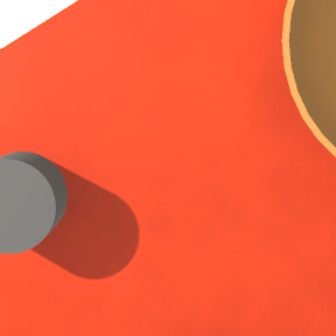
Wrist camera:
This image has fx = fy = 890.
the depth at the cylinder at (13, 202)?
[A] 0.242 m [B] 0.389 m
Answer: [B] 0.389 m
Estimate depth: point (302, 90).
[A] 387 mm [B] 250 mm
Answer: [A] 387 mm
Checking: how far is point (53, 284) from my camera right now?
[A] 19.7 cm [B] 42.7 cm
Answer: [B] 42.7 cm
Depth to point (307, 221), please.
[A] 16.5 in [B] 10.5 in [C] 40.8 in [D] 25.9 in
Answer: [A] 16.5 in
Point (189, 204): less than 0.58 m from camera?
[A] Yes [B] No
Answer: [A] Yes
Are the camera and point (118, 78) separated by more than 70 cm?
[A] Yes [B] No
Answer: [B] No
